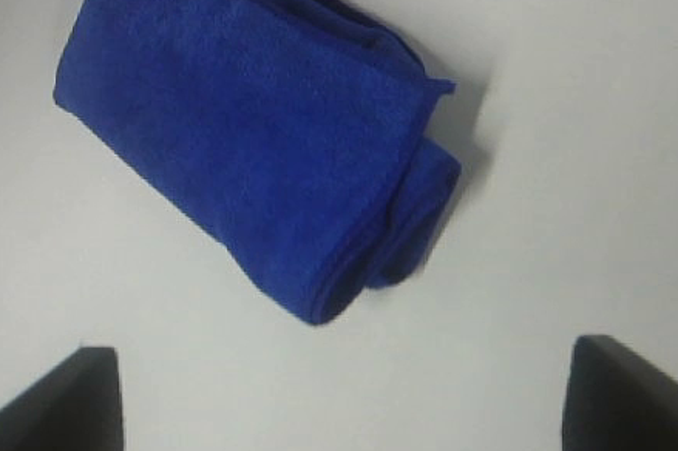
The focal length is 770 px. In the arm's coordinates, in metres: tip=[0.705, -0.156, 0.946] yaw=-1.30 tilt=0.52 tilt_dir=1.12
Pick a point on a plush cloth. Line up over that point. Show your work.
Plush cloth: pixel (272, 108)
Where the gripper would land: (523, 266)
Gap right in the image: about -0.077 m
Gap up in the image: about 0.058 m
Image right, in the arm's axes = (cos(yaw), sin(yaw)) = (cos(-1.30), sin(-1.30)) = (0.267, -0.964)
Image up, in the arm's axes = (-sin(yaw), cos(yaw)) = (0.964, 0.267)
Move = gap right * image right + gap up * image up = -0.077 * (0.267, -0.964) + 0.058 * (0.964, 0.267) = (0.035, 0.090) m
Target = tip + move = (0.705, -0.156) + (0.035, 0.090) = (0.740, -0.066) m
Distance to move = sqrt(0.035^2 + 0.090^2) = 0.097 m
Already lined up (within 0.02 m)? 0.097 >= 0.02, so no
